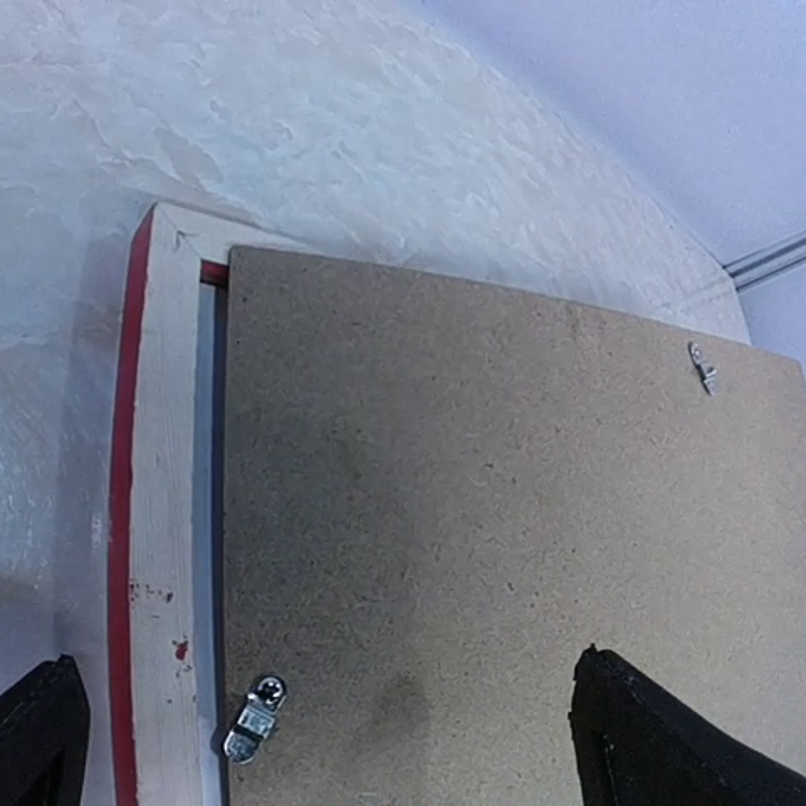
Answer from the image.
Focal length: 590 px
What left/right and up/down correction puts the metal clip near x=256, y=721 dead ahead of the jaws?
[a] left: 0.015 metres, then up: 0.026 metres [b] left: 0.015 metres, then down: 0.026 metres
Answer:
b
Quick check: fingertips to the metal clip near x=256, y=721, along the approach axis, how far?
Answer:
0.012 metres
